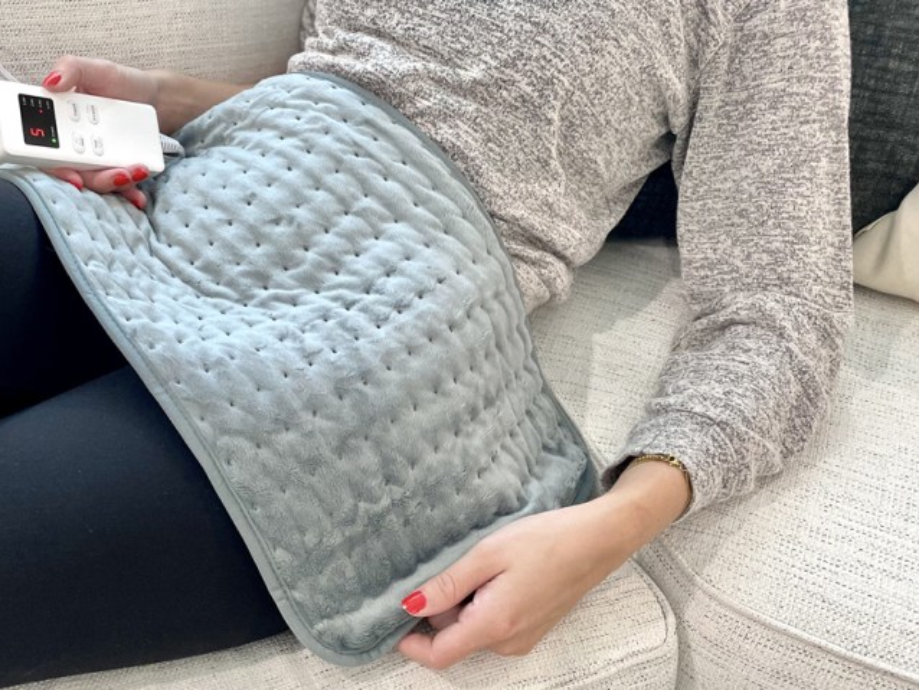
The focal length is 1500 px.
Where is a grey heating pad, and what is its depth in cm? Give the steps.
Location: (327, 346)
Edge pixels: (193, 121), (457, 558)
Span in pixels = √((457 - 193)² + (558 - 121)²) = 511 px
Actual span ≈ 33.2 cm
Distance from the camera = focal length · actual span / span in pixels = 1500 · 33.2 / 511 = 97.5 cm
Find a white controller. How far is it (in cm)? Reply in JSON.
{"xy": [72, 130], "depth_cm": 105.3}
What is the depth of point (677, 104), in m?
1.09
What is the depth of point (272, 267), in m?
1.00
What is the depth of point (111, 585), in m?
0.89
